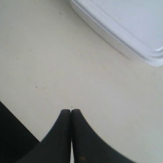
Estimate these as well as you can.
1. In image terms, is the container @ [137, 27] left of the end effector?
no
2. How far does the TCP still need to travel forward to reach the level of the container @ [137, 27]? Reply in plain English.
The forward distance from the fingertips along the tool axis to the container @ [137, 27] is 12.8 centimetres.
